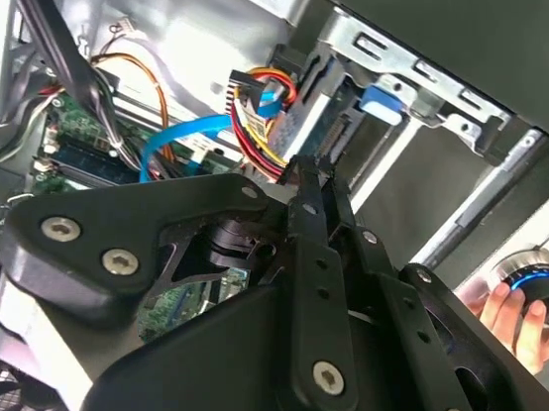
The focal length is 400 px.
[request] What's the camera's distance to the point at (384, 104)? I need it in cm. Round it. Answer in a sentence.
[reply] It's 15 centimeters away.
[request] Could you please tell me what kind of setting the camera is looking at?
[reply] It is looking into the inside of a metal computer case with wiring and circuit boards.
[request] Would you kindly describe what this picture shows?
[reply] A black robotic gripper is held over electronics, colourful wires and a blue cable, while a person's fingers touch a round knob with a blue light at the right.
[request] If you stretched a string from the point at (384, 104) straight to the spot at pixel (22, 323), how long would it be? I need it in cm. Round it. Tell me briefly.
[reply] Best guess: 13 centimeters.
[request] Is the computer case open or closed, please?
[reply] The case is open, with its internal parts exposed.
